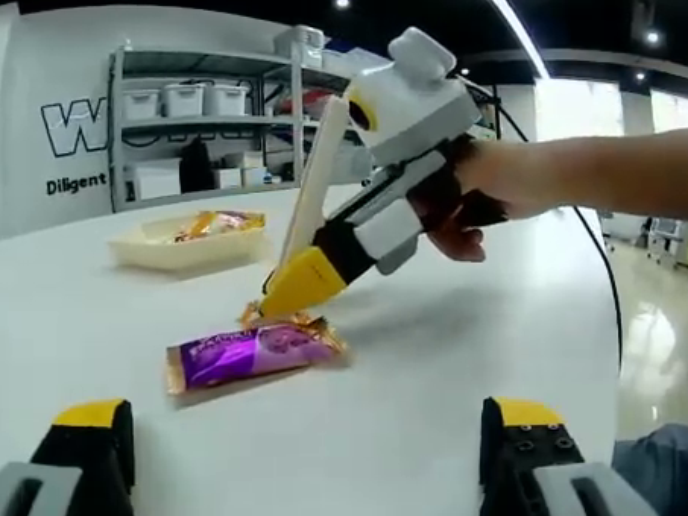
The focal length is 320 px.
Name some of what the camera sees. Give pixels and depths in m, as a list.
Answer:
- white bench (451, 337): 0.187 m
- purple packet (252, 354): 0.143 m
- shallow cream container (189, 248): 0.284 m

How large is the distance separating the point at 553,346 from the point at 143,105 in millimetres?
2418

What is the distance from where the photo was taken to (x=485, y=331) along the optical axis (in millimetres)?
192

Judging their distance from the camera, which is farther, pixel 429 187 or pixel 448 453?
pixel 429 187

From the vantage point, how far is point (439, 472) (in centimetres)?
9.3

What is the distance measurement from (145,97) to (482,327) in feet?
7.831

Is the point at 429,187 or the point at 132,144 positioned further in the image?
the point at 132,144

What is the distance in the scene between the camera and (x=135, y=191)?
6.140ft

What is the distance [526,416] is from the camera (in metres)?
0.087

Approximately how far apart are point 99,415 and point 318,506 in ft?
0.263

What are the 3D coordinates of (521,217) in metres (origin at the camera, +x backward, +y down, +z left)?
(-0.221, -0.031, -0.139)

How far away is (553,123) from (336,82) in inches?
139.23

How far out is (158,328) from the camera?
0.189 metres

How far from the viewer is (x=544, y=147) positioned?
0.186m

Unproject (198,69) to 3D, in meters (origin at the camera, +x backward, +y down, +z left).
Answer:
(-2.184, -1.633, 1.192)

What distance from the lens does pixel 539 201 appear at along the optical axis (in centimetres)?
19.5

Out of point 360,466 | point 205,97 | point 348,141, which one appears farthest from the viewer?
point 348,141

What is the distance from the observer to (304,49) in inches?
96.57
